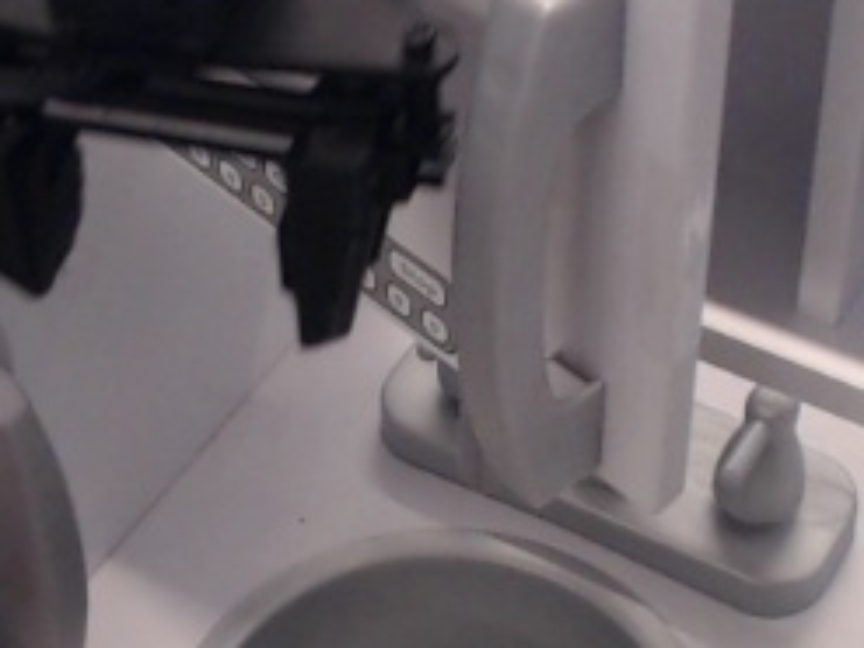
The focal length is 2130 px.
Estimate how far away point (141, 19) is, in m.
0.345
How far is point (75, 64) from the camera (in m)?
0.375
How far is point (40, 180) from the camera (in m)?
0.396
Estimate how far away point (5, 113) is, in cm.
37.1
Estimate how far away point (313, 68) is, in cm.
34.8
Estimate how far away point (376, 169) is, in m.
0.367
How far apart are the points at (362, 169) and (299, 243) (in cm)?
2.2
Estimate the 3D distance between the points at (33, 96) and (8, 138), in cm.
0.9
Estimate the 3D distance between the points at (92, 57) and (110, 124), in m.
0.024
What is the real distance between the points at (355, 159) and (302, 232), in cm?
2.1
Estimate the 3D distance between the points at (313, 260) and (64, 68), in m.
0.055
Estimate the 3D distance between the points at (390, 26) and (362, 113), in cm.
1.5
